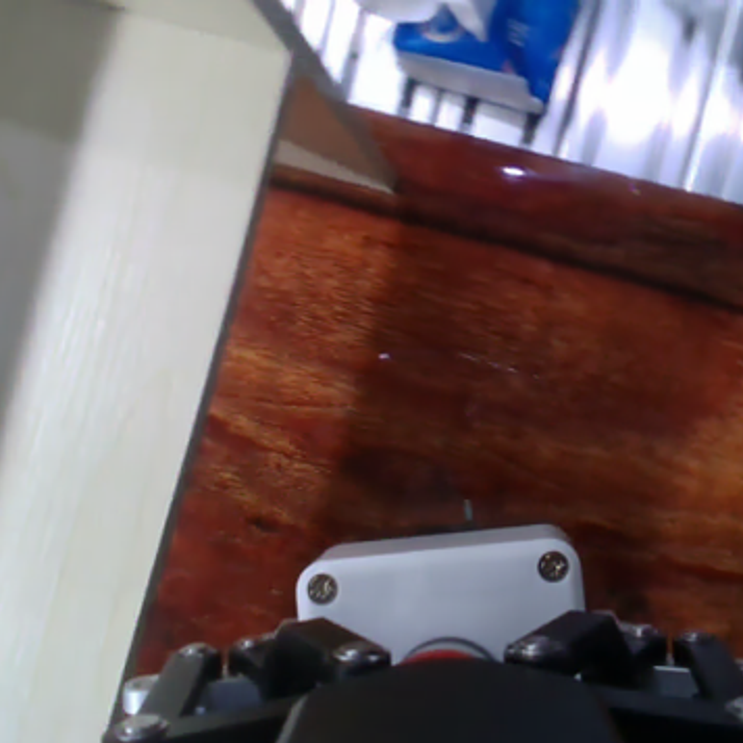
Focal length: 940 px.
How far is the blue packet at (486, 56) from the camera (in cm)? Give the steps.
Actual size ≈ 9.6 cm
Edges: (398, 56), (560, 56)
Apparent size = 560 − 398 = 162 px
Distance = focal length × actual size ÷ apparent size = 940 × 9.6 ÷ 162 = 55.7 cm
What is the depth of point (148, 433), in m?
0.330
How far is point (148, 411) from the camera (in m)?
0.330
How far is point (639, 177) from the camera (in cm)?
58.1
